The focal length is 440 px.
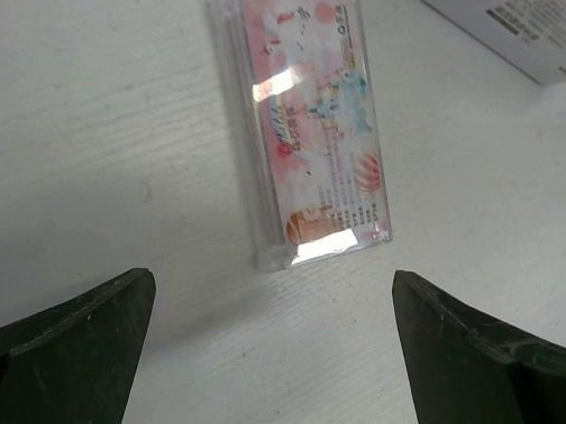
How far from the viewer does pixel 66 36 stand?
16.8 cm

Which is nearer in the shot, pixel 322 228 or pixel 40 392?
pixel 40 392

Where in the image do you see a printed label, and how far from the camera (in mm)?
[542,25], 200 mm

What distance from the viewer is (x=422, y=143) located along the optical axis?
0.225 meters

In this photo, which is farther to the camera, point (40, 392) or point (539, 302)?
point (539, 302)

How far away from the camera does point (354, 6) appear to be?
208 millimetres

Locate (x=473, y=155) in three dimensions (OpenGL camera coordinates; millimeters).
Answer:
(102, 30, -237)

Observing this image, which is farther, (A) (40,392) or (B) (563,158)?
(B) (563,158)

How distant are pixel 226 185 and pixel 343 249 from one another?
0.211 ft

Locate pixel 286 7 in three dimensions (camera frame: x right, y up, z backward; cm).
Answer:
(0.2, 9.0, -19.7)

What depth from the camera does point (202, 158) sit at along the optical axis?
0.188 meters

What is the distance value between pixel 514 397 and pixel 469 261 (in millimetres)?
185

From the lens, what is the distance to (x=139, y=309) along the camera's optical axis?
138 mm

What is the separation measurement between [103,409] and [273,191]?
0.375 ft

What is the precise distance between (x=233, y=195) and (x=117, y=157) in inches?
1.94

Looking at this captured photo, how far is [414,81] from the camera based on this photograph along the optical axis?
0.222 meters

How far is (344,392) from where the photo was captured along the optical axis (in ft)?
0.713

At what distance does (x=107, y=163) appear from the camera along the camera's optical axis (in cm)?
17.5
